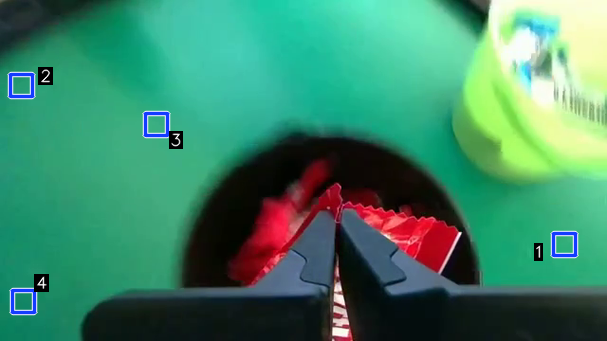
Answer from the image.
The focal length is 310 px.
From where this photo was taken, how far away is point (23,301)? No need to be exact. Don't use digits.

twenty-six centimetres

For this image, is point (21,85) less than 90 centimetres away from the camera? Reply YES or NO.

YES

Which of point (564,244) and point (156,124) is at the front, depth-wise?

point (564,244)

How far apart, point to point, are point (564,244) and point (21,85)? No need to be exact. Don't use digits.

fifty-seven centimetres

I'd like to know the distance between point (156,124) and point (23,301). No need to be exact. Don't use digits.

nineteen centimetres

